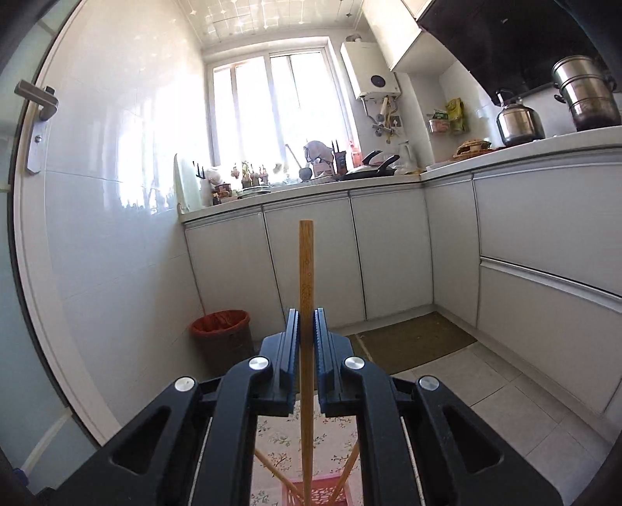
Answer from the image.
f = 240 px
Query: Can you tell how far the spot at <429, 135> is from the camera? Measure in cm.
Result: 126.5 cm
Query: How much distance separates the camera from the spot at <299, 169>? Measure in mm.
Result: 1645 mm
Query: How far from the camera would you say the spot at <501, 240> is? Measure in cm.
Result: 62.4 cm
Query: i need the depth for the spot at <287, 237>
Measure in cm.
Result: 108.5 cm
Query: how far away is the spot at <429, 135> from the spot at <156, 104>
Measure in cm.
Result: 157.6 cm
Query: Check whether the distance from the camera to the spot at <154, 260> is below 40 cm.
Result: No
